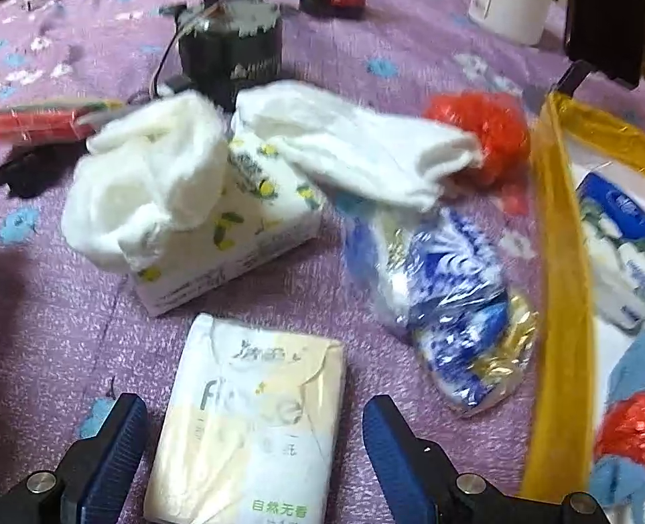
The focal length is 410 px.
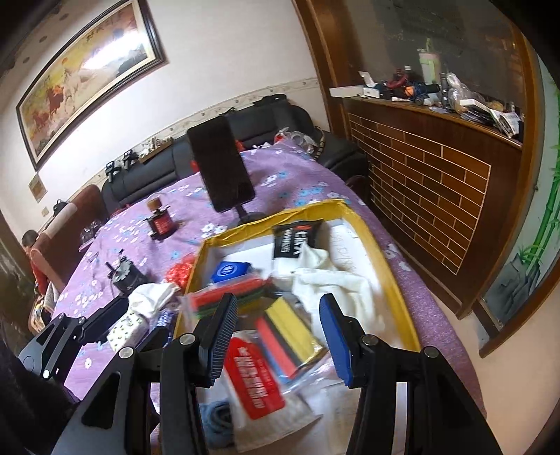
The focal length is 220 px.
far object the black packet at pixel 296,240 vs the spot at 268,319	The black packet at pixel 296,240
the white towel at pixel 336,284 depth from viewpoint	186 mm
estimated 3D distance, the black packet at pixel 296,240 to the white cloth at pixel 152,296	237 mm
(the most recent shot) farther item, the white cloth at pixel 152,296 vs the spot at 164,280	The spot at 164,280
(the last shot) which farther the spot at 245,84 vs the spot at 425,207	The spot at 245,84
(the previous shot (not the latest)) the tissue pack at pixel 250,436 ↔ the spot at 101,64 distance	273 mm
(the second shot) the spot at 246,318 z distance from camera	229 mm
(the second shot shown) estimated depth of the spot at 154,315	254 mm
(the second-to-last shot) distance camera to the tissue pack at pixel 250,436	100 mm
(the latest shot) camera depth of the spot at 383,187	1032 mm
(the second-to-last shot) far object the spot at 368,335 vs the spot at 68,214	The spot at 368,335
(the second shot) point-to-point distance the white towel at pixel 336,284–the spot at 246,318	109 mm
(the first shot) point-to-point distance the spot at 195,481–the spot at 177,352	49 mm
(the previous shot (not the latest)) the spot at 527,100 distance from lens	273 mm
